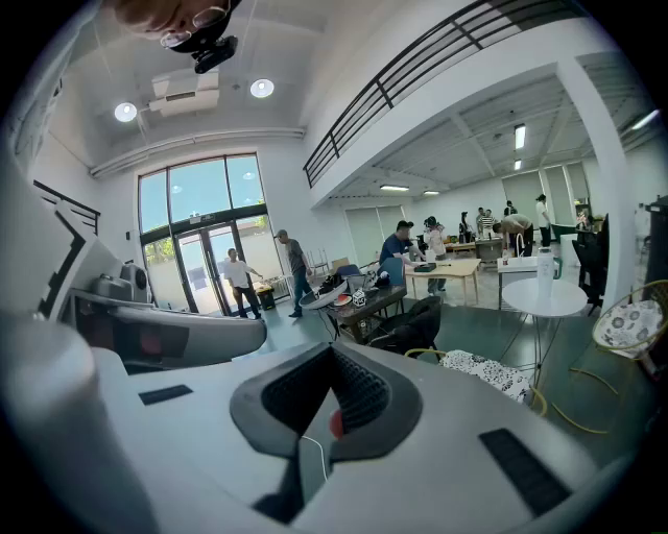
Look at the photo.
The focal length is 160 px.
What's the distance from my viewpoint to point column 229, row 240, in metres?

3.53 metres

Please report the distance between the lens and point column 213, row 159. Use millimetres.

3095 millimetres

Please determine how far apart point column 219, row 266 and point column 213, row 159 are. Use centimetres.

290 centimetres

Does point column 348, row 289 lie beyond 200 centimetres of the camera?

Nope

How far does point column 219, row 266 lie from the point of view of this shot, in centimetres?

339 centimetres

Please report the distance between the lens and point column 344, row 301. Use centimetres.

116 centimetres

